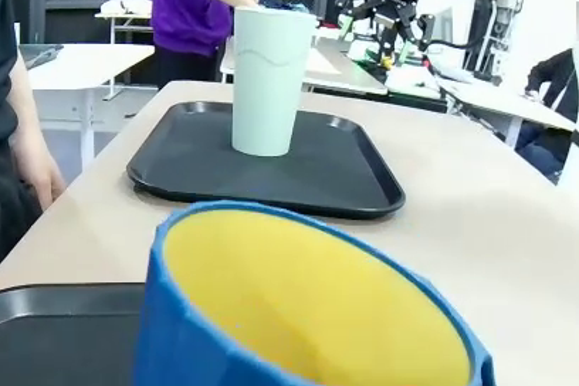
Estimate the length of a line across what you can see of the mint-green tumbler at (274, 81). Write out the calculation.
Physical span ≈ 7.1 cm
Endpoints: (234, 81), (301, 82)
Apparent span = √((301 − 234)² + (82 − 81)²) = 67 px
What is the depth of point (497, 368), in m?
0.282
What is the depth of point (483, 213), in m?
0.493
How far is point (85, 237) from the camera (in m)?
0.358
